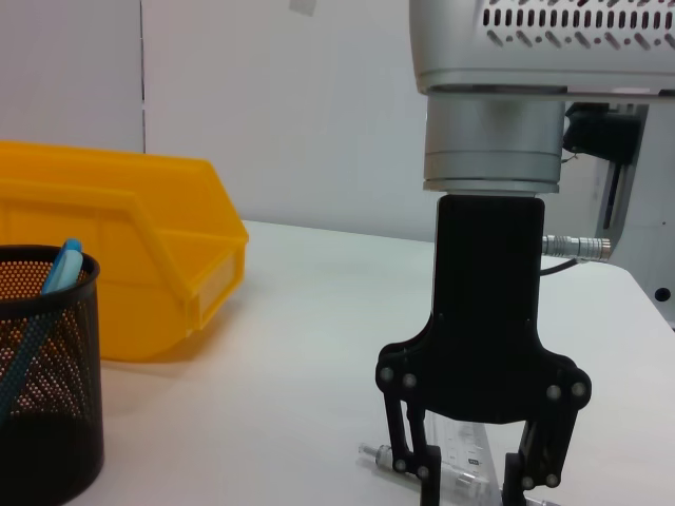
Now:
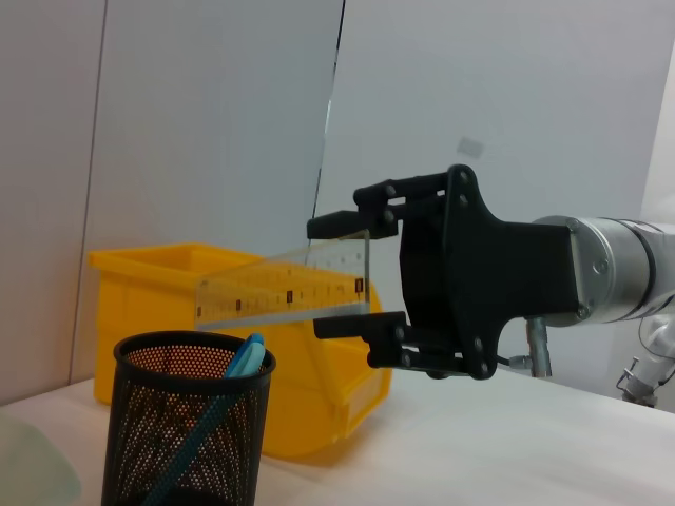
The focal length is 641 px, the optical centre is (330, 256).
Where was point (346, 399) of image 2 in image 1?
[194, 291]
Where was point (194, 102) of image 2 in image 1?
out of view
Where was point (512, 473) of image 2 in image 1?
[370, 333]
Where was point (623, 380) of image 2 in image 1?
hidden
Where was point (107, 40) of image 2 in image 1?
out of view
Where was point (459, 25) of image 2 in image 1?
out of view
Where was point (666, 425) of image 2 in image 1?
hidden
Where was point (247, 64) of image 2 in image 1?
out of view
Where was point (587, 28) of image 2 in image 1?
out of view
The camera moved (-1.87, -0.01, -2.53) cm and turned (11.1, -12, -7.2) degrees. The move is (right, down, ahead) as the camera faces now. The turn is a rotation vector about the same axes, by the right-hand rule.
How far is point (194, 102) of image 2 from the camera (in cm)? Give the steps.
In image 1: out of view, so can't triangulate
Depth by eye ≈ 63.0 cm
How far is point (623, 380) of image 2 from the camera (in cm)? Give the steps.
In image 1: hidden, so can't triangulate
Depth by eye ≈ 199.2 cm
